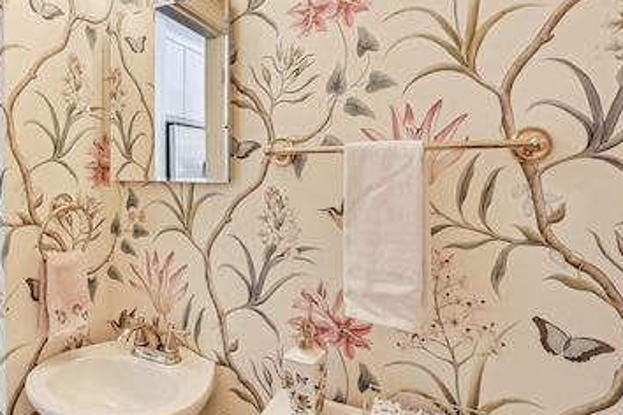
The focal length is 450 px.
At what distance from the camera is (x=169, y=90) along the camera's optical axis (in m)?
1.17

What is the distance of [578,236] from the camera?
2.86 feet

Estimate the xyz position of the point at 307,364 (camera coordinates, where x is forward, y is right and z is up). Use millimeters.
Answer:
(954, -19, -324)

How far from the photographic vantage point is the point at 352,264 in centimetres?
92

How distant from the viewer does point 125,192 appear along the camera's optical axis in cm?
126

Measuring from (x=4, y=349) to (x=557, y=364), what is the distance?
118cm

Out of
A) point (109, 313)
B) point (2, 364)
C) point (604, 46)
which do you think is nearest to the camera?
point (604, 46)

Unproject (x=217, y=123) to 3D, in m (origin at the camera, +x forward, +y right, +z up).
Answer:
(1.10, -0.25, 0.21)

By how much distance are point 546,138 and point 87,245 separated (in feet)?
3.68

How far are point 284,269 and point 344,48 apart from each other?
0.52 m

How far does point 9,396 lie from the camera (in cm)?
101

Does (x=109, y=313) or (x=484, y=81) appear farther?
(x=109, y=313)

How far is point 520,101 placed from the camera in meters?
0.89

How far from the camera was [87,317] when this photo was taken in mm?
1151

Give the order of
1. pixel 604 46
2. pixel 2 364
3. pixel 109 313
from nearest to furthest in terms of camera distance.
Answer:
1. pixel 604 46
2. pixel 2 364
3. pixel 109 313

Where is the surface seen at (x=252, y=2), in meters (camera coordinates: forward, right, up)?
(1.06, -0.15, 0.50)

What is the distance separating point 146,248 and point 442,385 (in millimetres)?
811

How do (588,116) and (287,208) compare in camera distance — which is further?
(287,208)

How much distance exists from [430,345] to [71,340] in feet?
3.05

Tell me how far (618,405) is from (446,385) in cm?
27

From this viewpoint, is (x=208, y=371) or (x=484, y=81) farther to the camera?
(x=208, y=371)

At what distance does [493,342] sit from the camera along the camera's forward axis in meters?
0.92

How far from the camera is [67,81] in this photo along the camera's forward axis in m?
1.12
